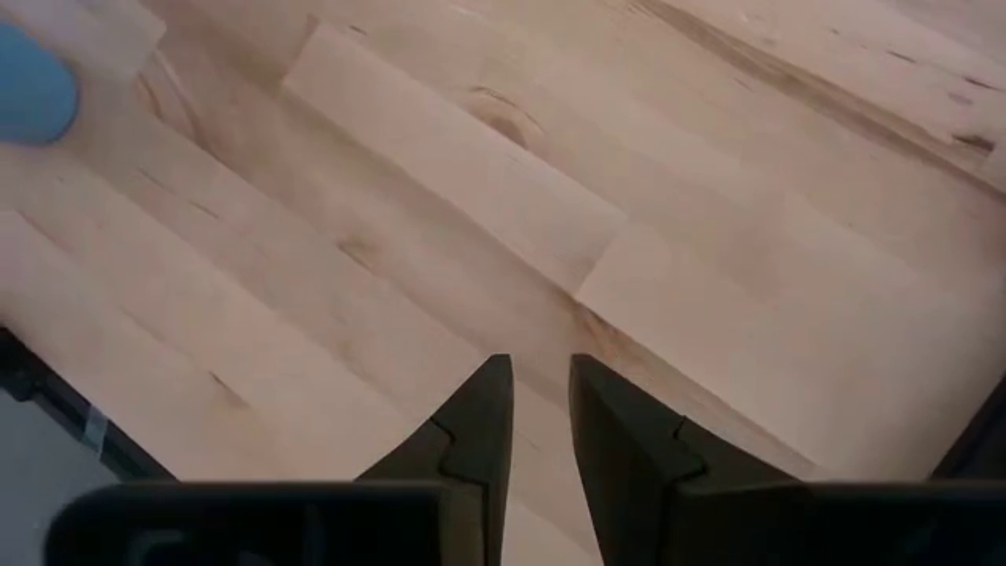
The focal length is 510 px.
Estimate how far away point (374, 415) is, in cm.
24.9
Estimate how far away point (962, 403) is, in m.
0.21
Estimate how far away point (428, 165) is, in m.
0.25
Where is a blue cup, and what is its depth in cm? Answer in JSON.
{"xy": [36, 77], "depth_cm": 26.5}
